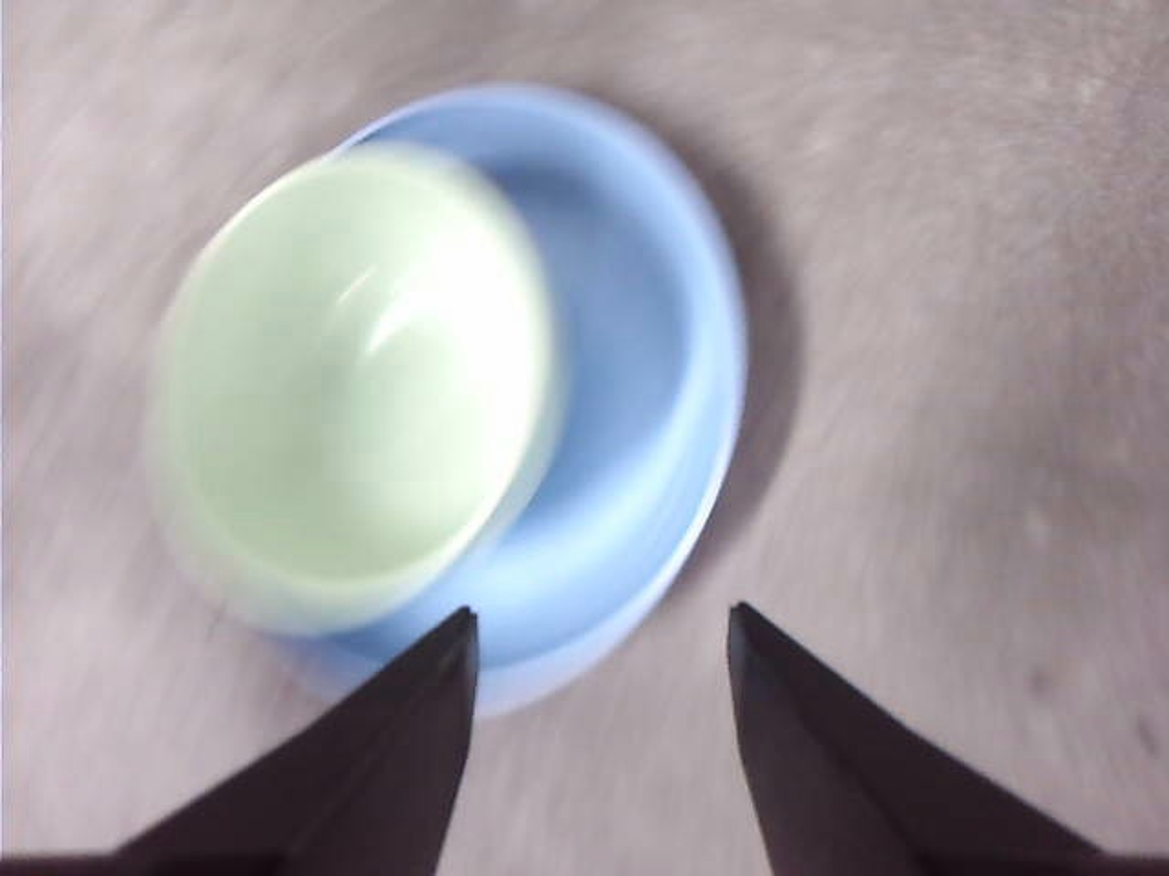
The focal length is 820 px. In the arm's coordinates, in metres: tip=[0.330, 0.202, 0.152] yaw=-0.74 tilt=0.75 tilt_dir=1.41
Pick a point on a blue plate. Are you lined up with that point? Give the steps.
Blue plate: at (627, 232)
Going straight down, the gripper lands at: (798, 638)
Gap right in the picture ~ -0.045 m
Gap up in the picture ~ 0.125 m
Picture right, in the arm's axes = (cos(yaw), sin(yaw)) = (cos(-0.74), sin(-0.74)) = (0.738, -0.674)
Picture up, in the arm's axes = (-sin(yaw), cos(yaw)) = (0.674, 0.738)
Move = gap right * picture right + gap up * picture up = -0.045 * (0.738, -0.674) + 0.125 * (0.674, 0.738) = (0.051, 0.123) m
Goal = tip + move = (0.330, 0.202) + (0.051, 0.123) = (0.381, 0.325) m
Length of the move = sqrt(0.051**2 + 0.123**2) = 0.133 m
Lined up (within 0.02 m)? 0.133 >= 0.02, so no
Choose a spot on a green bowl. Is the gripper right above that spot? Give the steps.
Green bowl: at (358, 406)
Going straight down, the gripper lands at: (798, 638)
Gap right in the picture ~ -0.149 m
Gap up in the picture ~ 0.079 m
Picture right, in the arm's axes = (cos(yaw), sin(yaw)) = (cos(-0.74), sin(-0.74)) = (0.738, -0.674)
Picture up, in the arm's axes = (-sin(yaw), cos(yaw)) = (0.674, 0.738)
Move = gap right * picture right + gap up * picture up = -0.149 * (0.738, -0.674) + 0.079 * (0.674, 0.738) = (-0.057, 0.159) m
Goal = tip + move = (0.330, 0.202) + (-0.057, 0.159) = (0.273, 0.361) m
Length of the move = sqrt((-0.057)**2 + 0.159**2) = 0.169 m
Lined up (within 0.02 m)? 0.169 >= 0.02, so no
